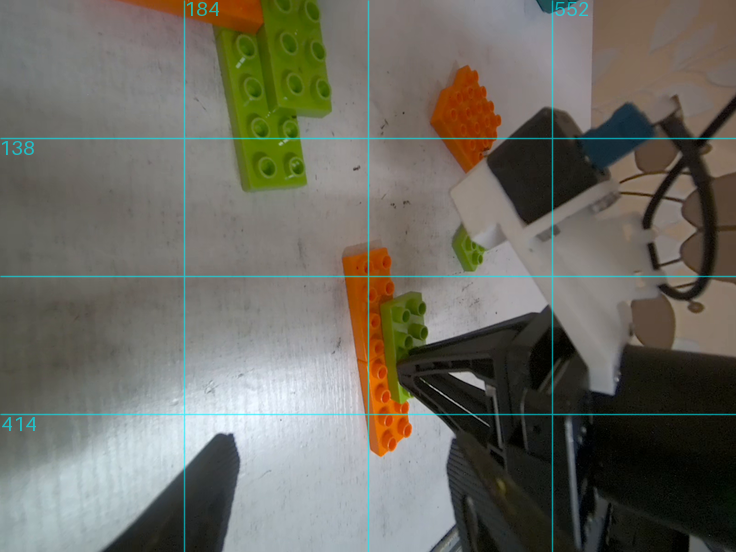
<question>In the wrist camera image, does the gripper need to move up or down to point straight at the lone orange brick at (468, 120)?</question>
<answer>Up.</answer>
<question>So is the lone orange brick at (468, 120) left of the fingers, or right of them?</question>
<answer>Right.</answer>
